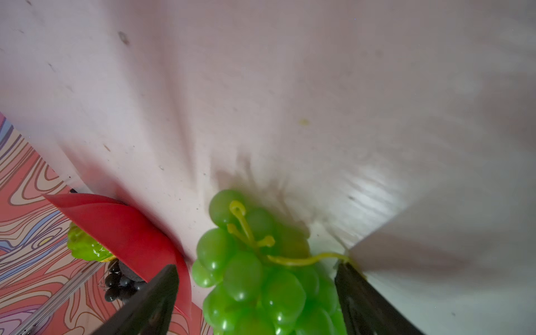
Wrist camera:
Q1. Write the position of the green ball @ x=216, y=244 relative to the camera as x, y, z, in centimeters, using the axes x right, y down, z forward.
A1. (-1.9, 3.4, 8.7)

